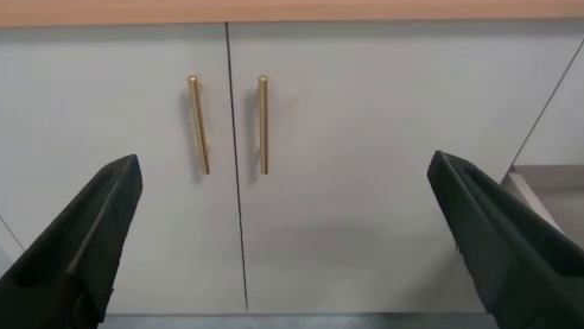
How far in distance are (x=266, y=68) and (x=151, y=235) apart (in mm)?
377

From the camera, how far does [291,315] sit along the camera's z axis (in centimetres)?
100.1

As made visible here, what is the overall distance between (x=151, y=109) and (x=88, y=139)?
0.107 metres

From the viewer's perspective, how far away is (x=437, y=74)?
0.493 m

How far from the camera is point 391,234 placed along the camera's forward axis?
2.333 feet

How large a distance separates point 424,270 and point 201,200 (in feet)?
1.569

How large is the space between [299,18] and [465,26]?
0.187 m

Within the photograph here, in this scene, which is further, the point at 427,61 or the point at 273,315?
the point at 273,315

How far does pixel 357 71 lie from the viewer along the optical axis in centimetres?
48.1

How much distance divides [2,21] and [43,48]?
43 millimetres

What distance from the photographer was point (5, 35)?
408 millimetres

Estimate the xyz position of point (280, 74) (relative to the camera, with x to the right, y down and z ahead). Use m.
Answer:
(-0.015, -0.108, 0.473)

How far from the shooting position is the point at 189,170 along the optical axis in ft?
1.852

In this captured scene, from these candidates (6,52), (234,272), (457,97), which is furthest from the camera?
(234,272)

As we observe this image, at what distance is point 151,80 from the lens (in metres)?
0.461

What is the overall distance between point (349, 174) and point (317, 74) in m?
0.181

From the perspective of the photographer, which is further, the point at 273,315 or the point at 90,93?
the point at 273,315

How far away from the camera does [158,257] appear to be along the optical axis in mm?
703

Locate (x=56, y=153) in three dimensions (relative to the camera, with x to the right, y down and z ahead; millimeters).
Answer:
(-333, -16, 522)

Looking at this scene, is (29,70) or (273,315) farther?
(273,315)

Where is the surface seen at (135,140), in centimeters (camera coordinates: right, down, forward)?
(-21.6, -3.3, 52.1)

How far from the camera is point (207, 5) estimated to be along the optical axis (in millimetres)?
399

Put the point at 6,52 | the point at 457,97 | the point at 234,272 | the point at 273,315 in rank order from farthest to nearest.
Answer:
1. the point at 273,315
2. the point at 234,272
3. the point at 457,97
4. the point at 6,52
